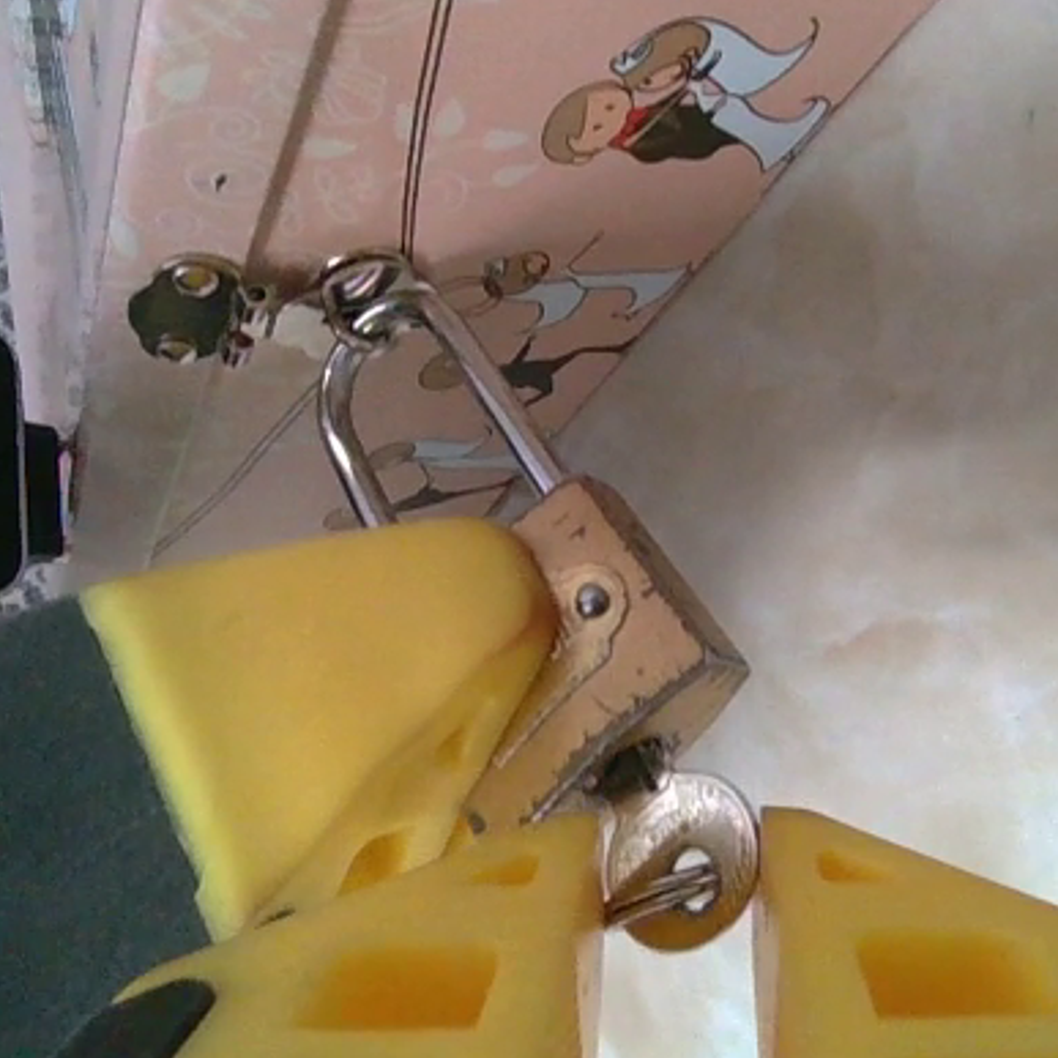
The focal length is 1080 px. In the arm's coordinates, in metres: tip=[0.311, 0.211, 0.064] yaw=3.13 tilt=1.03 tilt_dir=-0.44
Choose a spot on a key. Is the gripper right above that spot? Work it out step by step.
Key: at (684, 851)
Spot straight below the gripper: (677, 869)
Gap right in the picture ≈ 0.002 m
Gap up in the picture ≈ 0.002 m
Picture right, in the arm's axes = (cos(yaw), sin(yaw)) = (cos(3.13), sin(3.13)) = (-1.000, 0.012)
Picture up, in the arm's axes = (-sin(yaw), cos(yaw)) = (-0.012, -1.000)
Move = gap right × picture right + gap up × picture up = 0.002 × (-1.000, 0.012) + 0.002 × (-0.012, -1.000) = (-0.002, -0.002) m
New position = tip + move = (0.311, 0.211) + (-0.002, -0.002) = (0.309, 0.209) m
Length of the move = √((-0.002)² + (-0.002)²) = 0.003 m
Lined up (within 0.02 m)? 0.003 < 0.02, so yes
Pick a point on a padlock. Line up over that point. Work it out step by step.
Padlock: at (619, 643)
Spot straight below the gripper: (677, 869)
Gap right in the picture ≈ -0.009 m
Gap up in the picture ≈ 0.018 m
Picture right, in the arm's axes = (cos(yaw), sin(yaw)) = (cos(3.13), sin(3.13)) = (-1.000, 0.012)
Picture up, in the arm's axes = (-sin(yaw), cos(yaw)) = (-0.012, -1.000)
Move = gap right × picture right + gap up × picture up = -0.009 × (-1.000, 0.012) + 0.018 × (-0.012, -1.000) = (0.009, -0.018) m
New position = tip + move = (0.311, 0.211) + (0.009, -0.018) = (0.320, 0.193) m
Length of the move = √(0.009² + (-0.018)²) = 0.02012 m
Already lined up (within 0.02 m)? 0.02012 ≥ 0.02, so no
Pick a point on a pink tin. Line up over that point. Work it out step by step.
Pink tin: at (479, 69)
Spot straight below the gripper: (677, 869)
Gap right in the picture ≈ -0.035 m
Gap up in the picture ≈ 0.075 m
Picture right, in the arm's axes = (cos(yaw), sin(yaw)) = (cos(3.13), sin(3.13)) = (-1.000, 0.012)
Picture up, in the arm's axes = (-sin(yaw), cos(yaw)) = (-0.012, -1.000)
Move = gap right × picture right + gap up × picture up = -0.035 × (-1.000, 0.012) + 0.075 × (-0.012, -1.000) = (0.034, -0.075) m
New position = tip + move = (0.311, 0.211) + (0.034, -0.075) = (0.345, 0.136) m
Length of the move = √(0.034² + (-0.075)²) = 0.082 m
Already lined up (within 0.02 m)? 0.082 ≥ 0.02, so no
